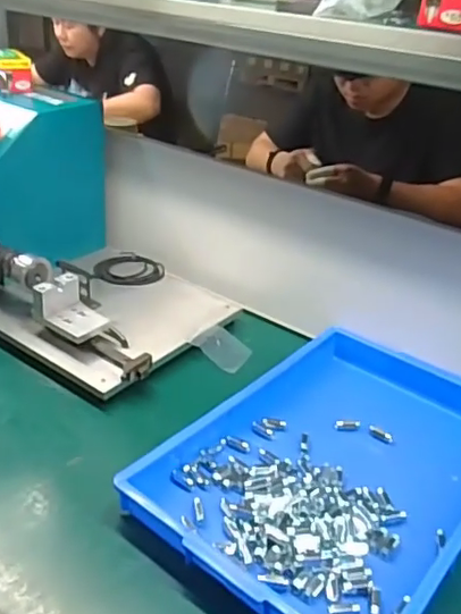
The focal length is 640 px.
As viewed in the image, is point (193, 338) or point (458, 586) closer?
point (458, 586)

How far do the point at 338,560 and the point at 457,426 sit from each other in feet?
0.909

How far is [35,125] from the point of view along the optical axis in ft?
3.052

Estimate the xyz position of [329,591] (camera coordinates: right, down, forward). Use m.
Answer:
(0.089, 0.256, 0.591)

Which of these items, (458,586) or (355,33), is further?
(355,33)

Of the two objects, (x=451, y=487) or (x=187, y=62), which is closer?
(x=451, y=487)

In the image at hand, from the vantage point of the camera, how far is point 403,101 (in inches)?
59.41

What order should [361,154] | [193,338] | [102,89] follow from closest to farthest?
1. [193,338]
2. [361,154]
3. [102,89]

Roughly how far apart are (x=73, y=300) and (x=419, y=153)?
1.023 meters

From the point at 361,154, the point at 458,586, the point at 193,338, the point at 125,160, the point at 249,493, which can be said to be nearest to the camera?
the point at 458,586

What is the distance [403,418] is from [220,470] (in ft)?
0.860

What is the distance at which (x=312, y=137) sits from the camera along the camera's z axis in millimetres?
1700

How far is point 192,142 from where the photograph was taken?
7.385 feet

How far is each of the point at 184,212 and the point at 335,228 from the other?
0.255 m

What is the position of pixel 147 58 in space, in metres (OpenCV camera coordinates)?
(-0.262, -0.781, 1.983)

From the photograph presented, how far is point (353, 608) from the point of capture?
573 mm

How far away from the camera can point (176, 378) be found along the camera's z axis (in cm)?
85.6

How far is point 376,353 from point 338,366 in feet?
0.177

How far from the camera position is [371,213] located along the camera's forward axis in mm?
960

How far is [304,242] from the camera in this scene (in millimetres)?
1020

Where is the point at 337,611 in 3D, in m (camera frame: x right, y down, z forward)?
(0.093, 0.265, 0.574)

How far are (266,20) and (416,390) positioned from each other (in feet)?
1.654

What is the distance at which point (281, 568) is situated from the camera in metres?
0.600
